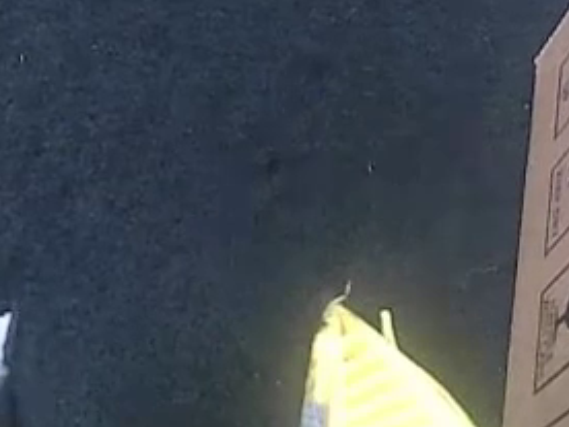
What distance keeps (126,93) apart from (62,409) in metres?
0.080

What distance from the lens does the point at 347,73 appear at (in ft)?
0.793

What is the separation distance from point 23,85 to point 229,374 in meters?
0.084

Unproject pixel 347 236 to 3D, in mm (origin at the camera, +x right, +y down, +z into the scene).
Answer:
(14, 5, 215)

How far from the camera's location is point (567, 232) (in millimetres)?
196

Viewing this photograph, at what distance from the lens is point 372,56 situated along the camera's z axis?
247 mm

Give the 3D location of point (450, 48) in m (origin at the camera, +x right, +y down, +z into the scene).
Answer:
(0.042, -0.043, 0.254)

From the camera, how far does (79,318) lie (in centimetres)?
18.9

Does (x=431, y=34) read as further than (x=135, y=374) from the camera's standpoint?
Yes

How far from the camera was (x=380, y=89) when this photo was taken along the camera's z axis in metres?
0.241

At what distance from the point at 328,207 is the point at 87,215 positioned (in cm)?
5.5

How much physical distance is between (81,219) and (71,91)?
0.036m

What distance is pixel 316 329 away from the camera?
0.201m

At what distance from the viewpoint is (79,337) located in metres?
0.187

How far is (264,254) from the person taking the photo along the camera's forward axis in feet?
0.682

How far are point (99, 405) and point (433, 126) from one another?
109mm

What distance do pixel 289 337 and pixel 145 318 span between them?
30 millimetres

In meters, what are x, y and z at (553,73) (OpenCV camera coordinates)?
(0.063, -0.033, 0.237)

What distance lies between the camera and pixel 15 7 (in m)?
0.228

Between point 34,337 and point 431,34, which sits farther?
point 431,34
